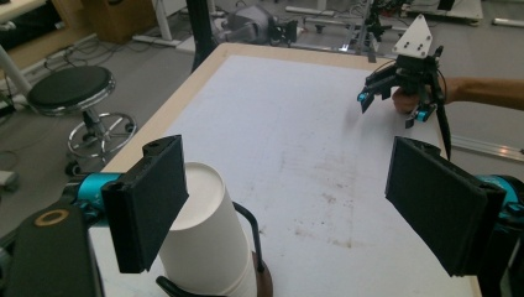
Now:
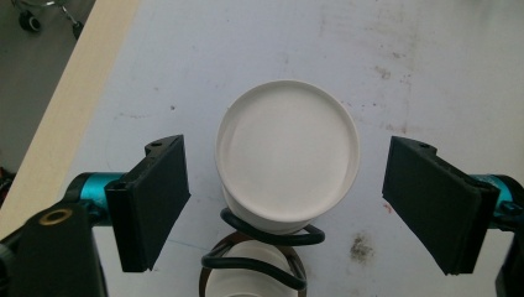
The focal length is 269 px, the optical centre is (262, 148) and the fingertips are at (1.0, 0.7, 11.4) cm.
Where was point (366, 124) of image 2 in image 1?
[315, 239]
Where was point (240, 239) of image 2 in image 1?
out of view
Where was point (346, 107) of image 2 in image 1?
[297, 224]
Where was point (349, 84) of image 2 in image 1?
[301, 206]
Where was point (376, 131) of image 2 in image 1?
[324, 245]
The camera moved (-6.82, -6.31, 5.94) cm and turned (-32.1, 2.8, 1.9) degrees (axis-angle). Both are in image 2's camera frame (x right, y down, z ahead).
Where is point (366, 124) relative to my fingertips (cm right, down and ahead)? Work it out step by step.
Same point in image 1: (315, 239)
Lens distortion: small
Without the rotation = (315, 239) rotated by (32.1, -2.8, -1.9) degrees = (300, 82)
Disparity in x = 300 - 366 = -66 px
Pixels from centre = 300 - 262 = 38 px
Depth = (focal length × move right - pixels from centre × move ahead) / disparity = (269 × (-6.82) - 38 × 5.94) / (-66) = (-1834.58 - 225.72) / (-66) = -2060.3 / (-66) = 31.2 cm
Right of the camera = (x - centre x) × depth / focal length = (366 - 262) × 31.2 / 269 = 12.1 cm
Down from the camera = (y - centre y) × depth / focal length = (124 - 148) × 31.2 / 269 = -2.8 cm
From the fingertips = (right, down, depth) - fingertips = (12.1, -2.8, 31.2) - (1.0, 0.7, 11.4) = (11.1, -3.5, 19.8) cm
Between the fingers? no
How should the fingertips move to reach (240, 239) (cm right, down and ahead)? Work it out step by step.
Same point in image 1: out of view, so can't triangulate
Depth by eye ≈ 26.9 cm
Right of the camera = (x - centre x) × depth / focal length = (240 - 262) × 26.9 / 269 = -2.2 cm
Down from the camera = (y - centre y) × depth / focal length = (239 - 148) × 26.9 / 269 = 9.1 cm
From the fingertips = (right, down, depth) - fingertips = (-2.2, 9.1, 26.9) - (1.0, 0.7, 11.4) = (-3.2, 8.4, 15.5) cm
Between the fingers? no
